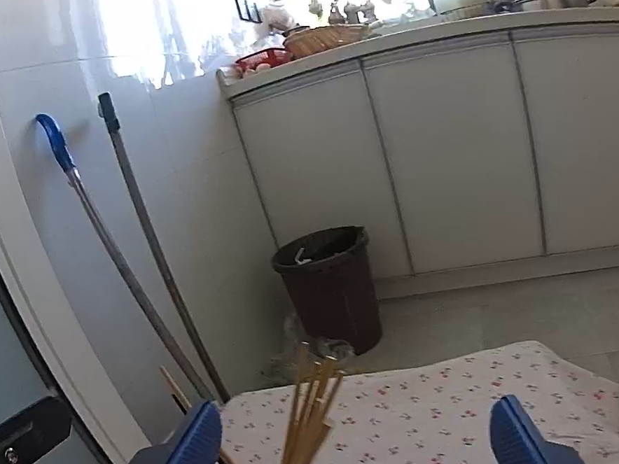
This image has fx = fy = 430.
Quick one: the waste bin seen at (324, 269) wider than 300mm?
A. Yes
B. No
B
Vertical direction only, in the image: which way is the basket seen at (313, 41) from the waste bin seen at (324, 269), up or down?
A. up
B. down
A
